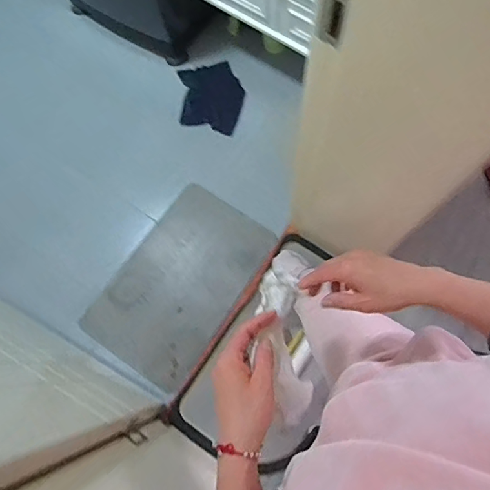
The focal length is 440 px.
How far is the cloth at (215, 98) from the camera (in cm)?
168.9
